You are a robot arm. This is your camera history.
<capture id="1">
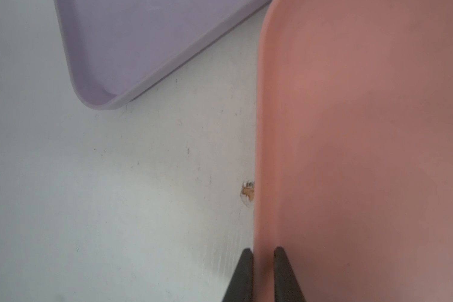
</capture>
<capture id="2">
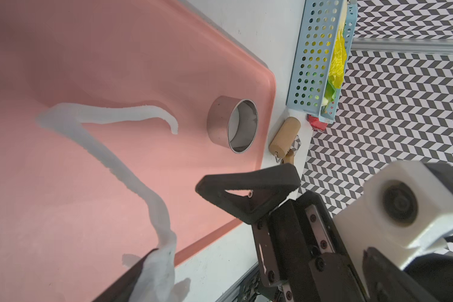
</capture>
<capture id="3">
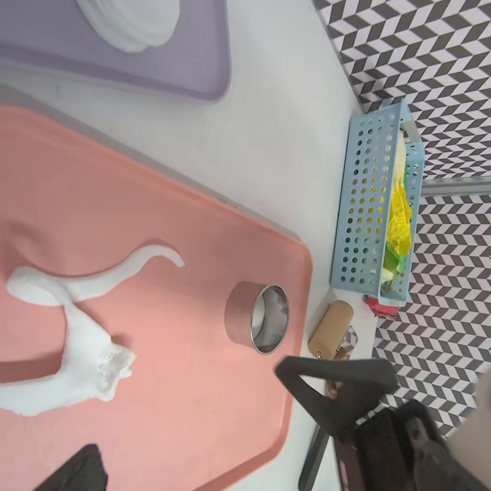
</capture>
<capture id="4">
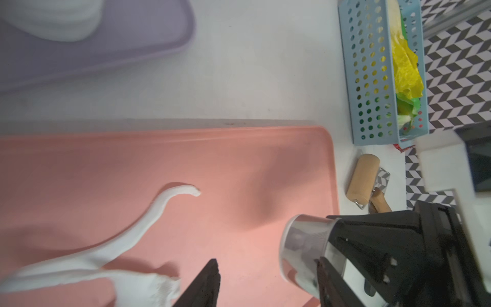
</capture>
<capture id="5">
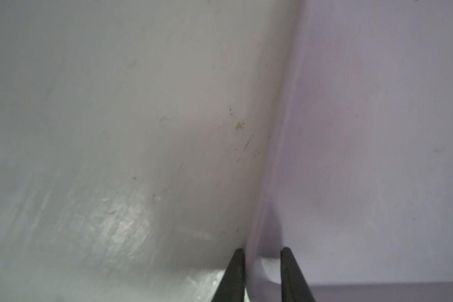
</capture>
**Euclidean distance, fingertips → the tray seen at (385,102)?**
Roughly 10 cm.

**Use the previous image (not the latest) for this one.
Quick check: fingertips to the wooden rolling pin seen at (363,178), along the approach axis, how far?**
Roughly 23 cm.

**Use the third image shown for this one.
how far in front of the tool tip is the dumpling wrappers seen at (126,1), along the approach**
Roughly 19 cm.

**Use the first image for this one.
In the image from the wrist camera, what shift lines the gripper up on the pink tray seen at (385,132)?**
6 cm to the right, then 5 cm up.

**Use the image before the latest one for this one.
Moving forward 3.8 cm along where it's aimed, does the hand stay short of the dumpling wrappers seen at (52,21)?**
Yes.

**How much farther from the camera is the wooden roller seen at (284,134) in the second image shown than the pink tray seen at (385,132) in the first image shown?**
39 cm.

